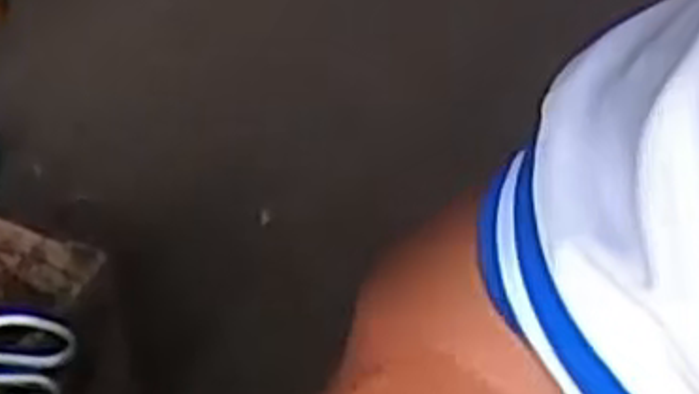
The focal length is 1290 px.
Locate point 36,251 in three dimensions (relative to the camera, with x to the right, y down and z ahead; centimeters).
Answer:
(-24.2, 4.3, 98.2)

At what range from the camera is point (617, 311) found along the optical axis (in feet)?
1.006

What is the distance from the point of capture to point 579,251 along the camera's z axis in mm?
305

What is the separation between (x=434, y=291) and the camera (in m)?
0.346

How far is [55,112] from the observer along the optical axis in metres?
1.765

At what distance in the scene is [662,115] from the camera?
11.62 inches

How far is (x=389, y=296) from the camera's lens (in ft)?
1.150

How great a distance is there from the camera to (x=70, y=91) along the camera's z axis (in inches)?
70.71

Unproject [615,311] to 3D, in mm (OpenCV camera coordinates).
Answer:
(59, 26, 307)

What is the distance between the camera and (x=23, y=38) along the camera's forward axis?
1.681 meters

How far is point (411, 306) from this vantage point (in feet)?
1.135
